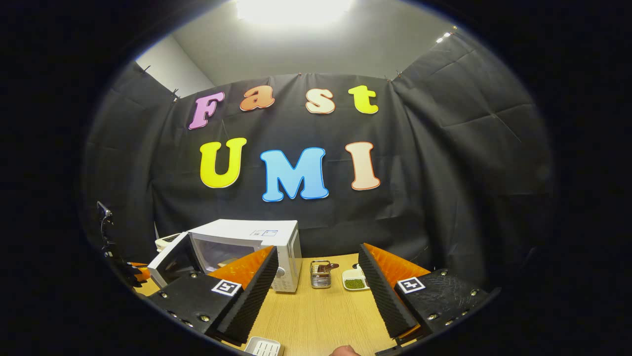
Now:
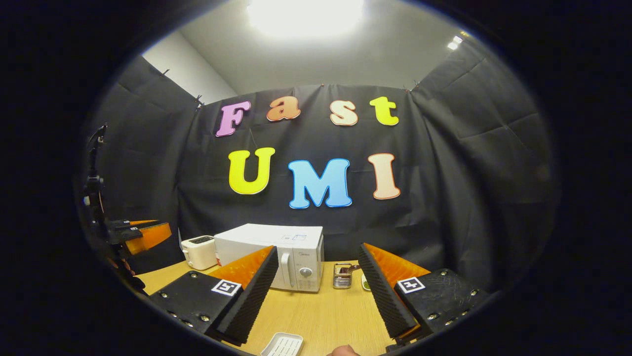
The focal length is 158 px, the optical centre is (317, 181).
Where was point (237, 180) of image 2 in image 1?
[208, 173]
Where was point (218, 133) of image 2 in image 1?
[191, 126]
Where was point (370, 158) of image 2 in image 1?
[347, 147]
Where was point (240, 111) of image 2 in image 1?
[213, 102]
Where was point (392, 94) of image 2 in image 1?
[372, 83]
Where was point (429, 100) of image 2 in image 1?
[411, 89]
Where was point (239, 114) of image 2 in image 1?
[213, 105]
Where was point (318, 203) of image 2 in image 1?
[292, 196]
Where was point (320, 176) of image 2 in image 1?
[294, 166]
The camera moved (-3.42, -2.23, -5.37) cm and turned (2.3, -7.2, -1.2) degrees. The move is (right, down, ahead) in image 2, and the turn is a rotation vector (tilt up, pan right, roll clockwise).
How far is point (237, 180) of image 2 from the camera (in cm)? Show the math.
Match in image 1: (208, 173)
Lens distortion: too large to triangulate
Depth ≈ 88.2 cm
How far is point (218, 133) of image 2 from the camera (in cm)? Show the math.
Match in image 1: (191, 126)
Lens distortion: too large to triangulate
Depth ≈ 95.3 cm
